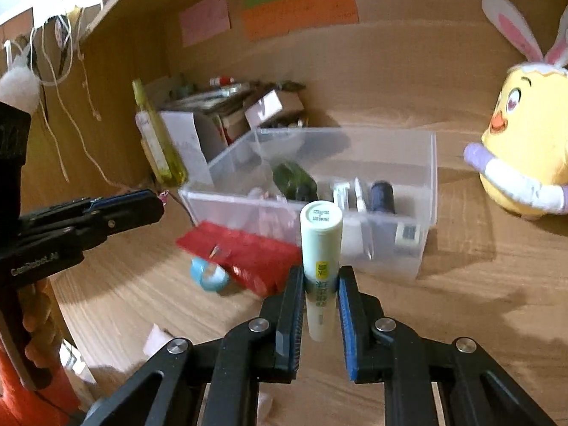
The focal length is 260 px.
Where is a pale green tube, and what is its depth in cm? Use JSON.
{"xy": [321, 255], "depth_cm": 9.8}
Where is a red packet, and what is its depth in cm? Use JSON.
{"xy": [242, 253], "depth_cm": 23.5}
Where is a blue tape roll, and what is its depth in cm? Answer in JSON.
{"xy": [208, 280], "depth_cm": 22.9}
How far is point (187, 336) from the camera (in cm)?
20.5
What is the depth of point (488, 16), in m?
0.214
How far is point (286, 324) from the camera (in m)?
0.080
